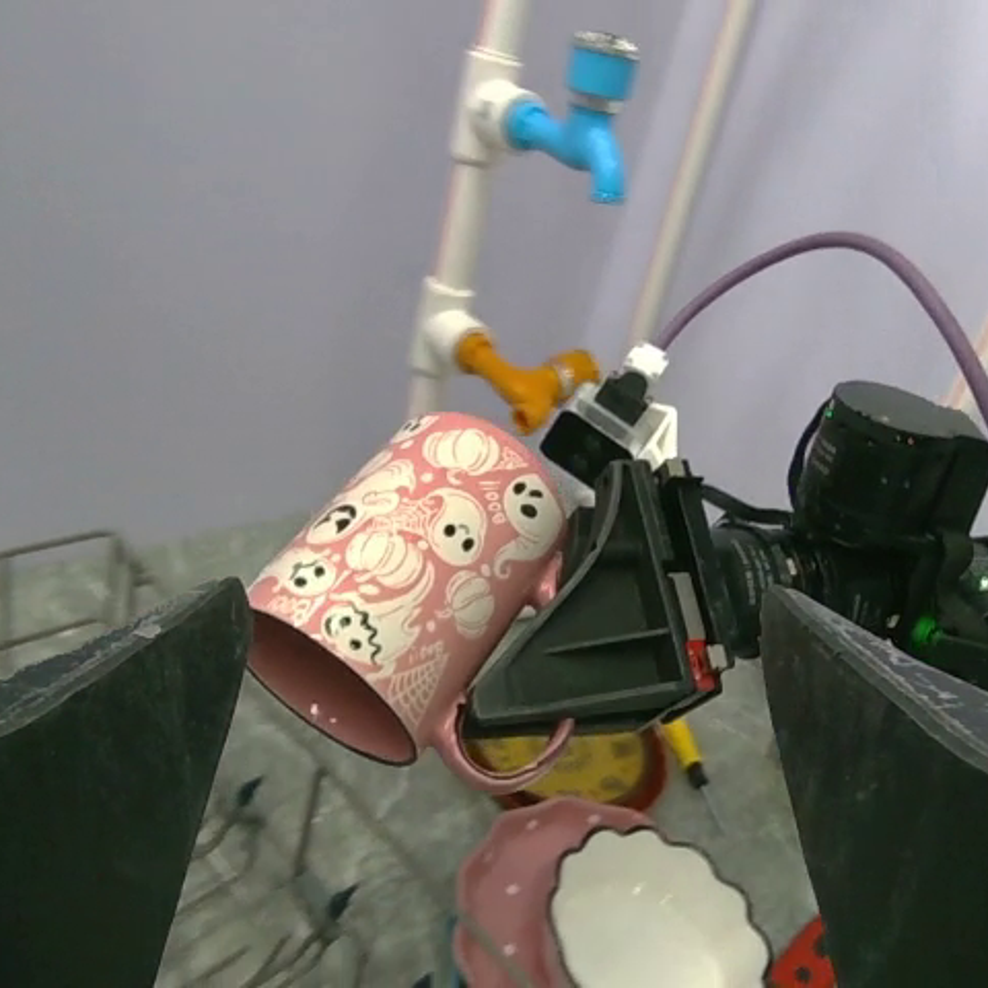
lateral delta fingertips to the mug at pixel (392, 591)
Left by 4.4 cm.

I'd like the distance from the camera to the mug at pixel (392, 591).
Roughly 29.9 cm.

